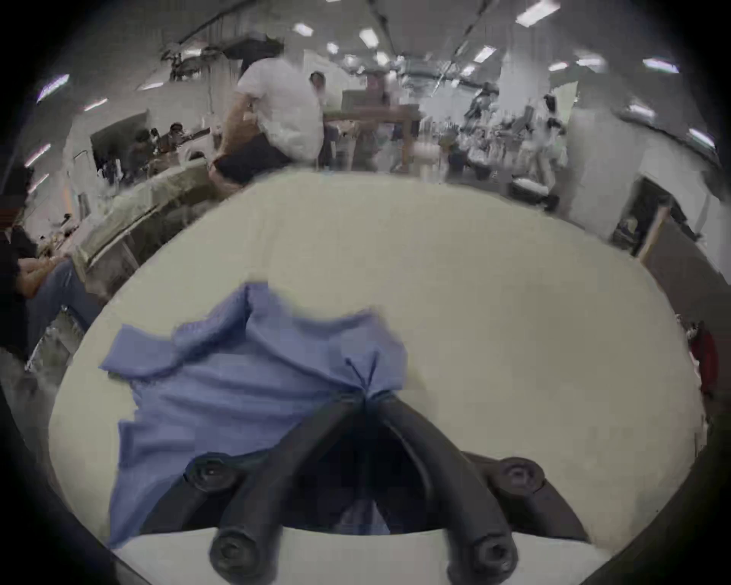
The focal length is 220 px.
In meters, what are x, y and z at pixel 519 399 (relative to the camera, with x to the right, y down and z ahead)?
(0.165, 0.115, 0.177)

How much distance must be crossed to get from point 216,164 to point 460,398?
1396 mm

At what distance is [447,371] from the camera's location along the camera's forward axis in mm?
207

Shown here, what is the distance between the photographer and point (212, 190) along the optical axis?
1239 mm

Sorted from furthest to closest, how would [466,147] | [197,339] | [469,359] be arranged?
[466,147], [469,359], [197,339]

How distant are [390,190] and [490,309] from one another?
47.0 centimetres

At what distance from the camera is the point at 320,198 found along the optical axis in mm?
537

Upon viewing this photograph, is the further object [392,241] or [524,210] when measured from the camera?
[524,210]

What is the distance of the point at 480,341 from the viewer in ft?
0.765

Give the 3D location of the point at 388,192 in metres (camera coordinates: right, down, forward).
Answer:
(0.065, -0.289, 0.578)

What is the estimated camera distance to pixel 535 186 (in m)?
1.882

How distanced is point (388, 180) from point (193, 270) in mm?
635

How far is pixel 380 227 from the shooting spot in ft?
1.370

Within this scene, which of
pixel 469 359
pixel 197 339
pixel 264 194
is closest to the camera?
pixel 197 339

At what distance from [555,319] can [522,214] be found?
0.495 m

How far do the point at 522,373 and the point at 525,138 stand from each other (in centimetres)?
317.1

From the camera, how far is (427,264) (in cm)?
33.6

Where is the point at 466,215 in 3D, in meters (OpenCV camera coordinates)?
(0.258, -0.200, 0.496)

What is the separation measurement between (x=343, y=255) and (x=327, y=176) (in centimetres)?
51.2

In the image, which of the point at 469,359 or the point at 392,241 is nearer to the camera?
the point at 469,359

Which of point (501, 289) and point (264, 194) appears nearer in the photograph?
point (501, 289)

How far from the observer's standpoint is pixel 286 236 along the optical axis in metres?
0.388

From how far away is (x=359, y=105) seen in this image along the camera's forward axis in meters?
1.303
